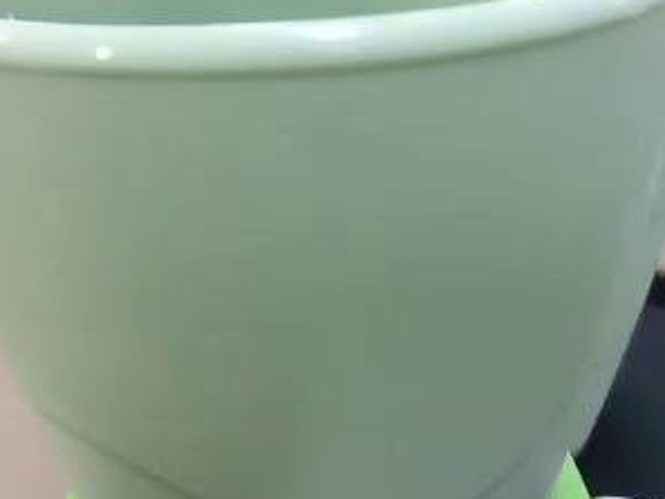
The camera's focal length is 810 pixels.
Q1. Given 10 cm, is point (433, 446) nearer the camera than that? Write 1 for yes and 0 for no.
A1. 1

Q2. Report the depth value at point (265, 374). Use a full sentence.
A2. In camera coordinates, point (265, 374) has a depth of 6.2 cm.

Q3. Is the camera more than 6.2 cm away from point (516, 459)? Write 1 for yes and 0 for no.
A3. 1

Q4. Say the depth of point (61, 343). Use a full sentence.
A4. Relative to the camera, point (61, 343) sits at a depth of 6.6 cm.

